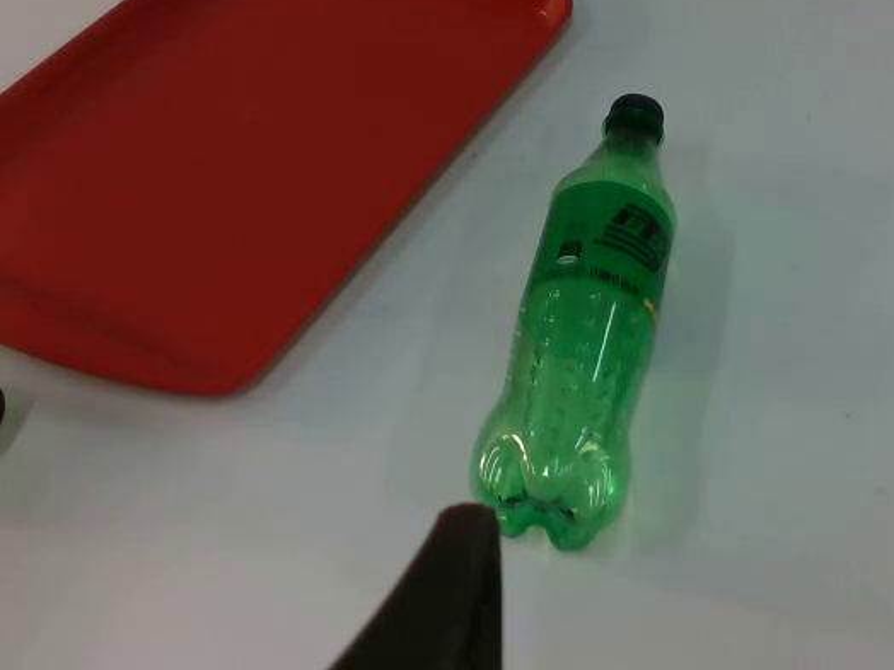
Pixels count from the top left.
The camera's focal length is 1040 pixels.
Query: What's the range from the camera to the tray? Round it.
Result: 58 cm
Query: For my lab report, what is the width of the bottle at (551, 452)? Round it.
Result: 6 cm
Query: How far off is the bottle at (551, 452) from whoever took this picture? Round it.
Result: 40 cm
